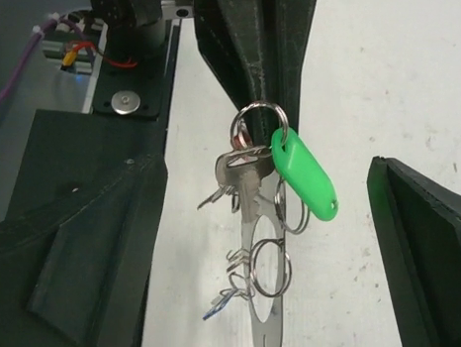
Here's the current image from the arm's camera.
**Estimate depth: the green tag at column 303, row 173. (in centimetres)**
It's roughly 16.8 cm from the lens.

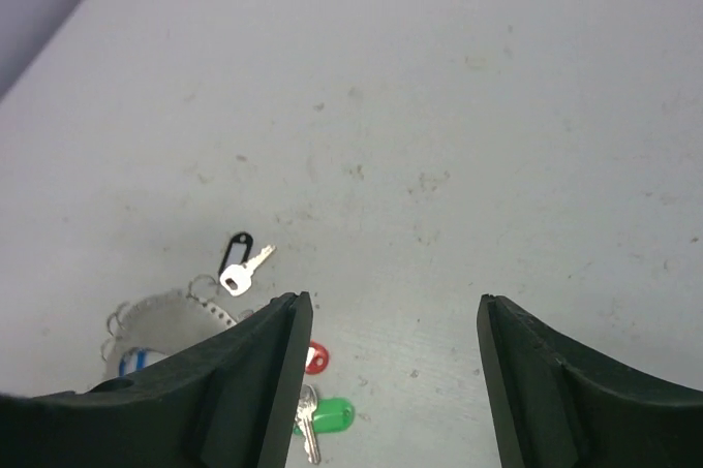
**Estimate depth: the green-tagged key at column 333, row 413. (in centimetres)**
It's roughly 31.1 cm from the lens.

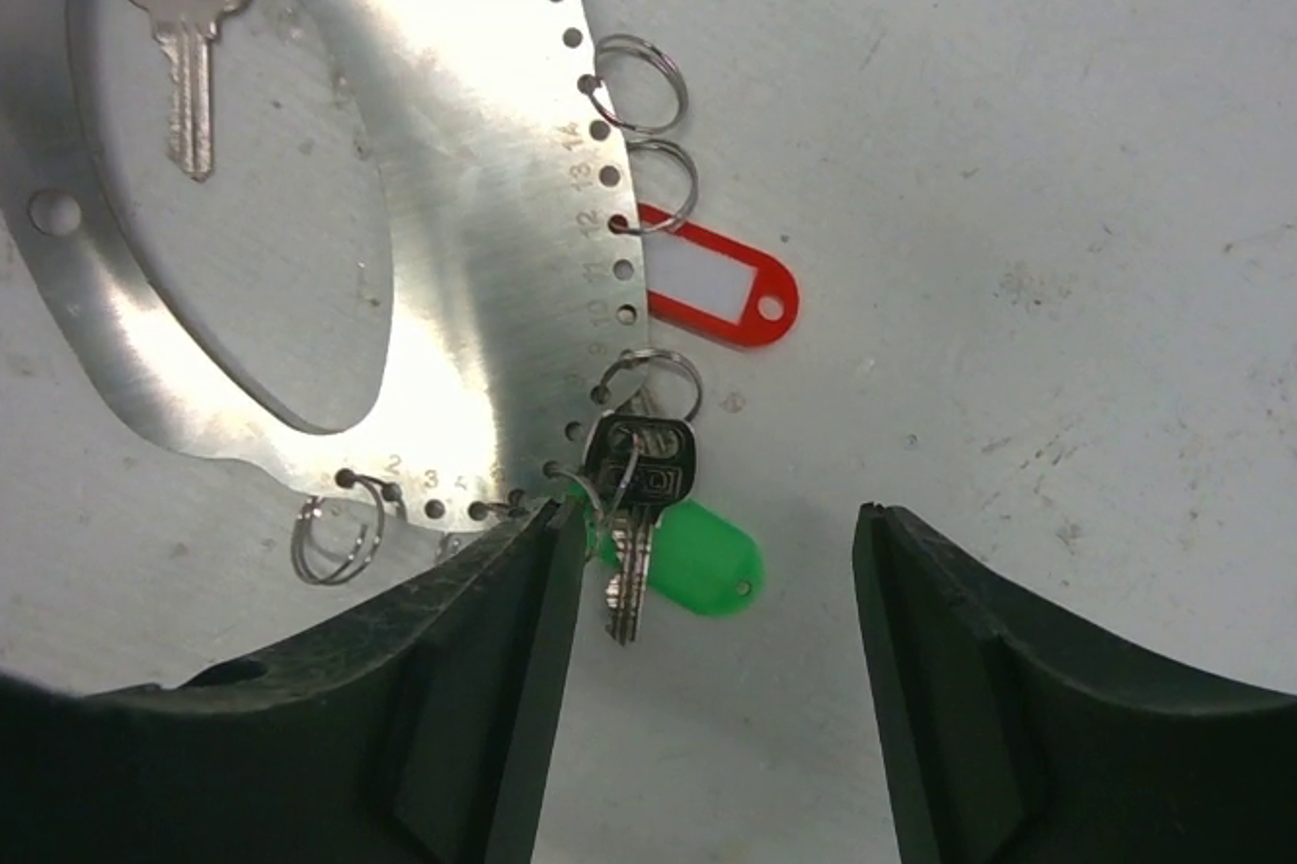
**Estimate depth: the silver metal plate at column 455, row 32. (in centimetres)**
It's roughly 17.8 cm from the lens.

